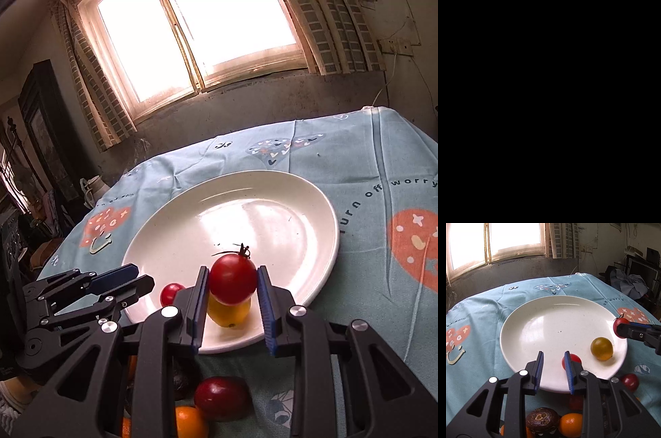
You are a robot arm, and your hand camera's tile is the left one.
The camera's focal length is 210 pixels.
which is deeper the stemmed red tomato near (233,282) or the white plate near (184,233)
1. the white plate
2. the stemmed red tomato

1

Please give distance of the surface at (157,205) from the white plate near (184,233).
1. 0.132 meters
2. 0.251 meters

1

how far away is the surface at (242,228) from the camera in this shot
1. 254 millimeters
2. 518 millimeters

1

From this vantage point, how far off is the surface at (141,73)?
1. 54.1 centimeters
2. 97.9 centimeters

2

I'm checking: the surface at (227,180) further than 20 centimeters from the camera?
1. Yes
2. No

1

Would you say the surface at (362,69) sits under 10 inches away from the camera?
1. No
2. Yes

1

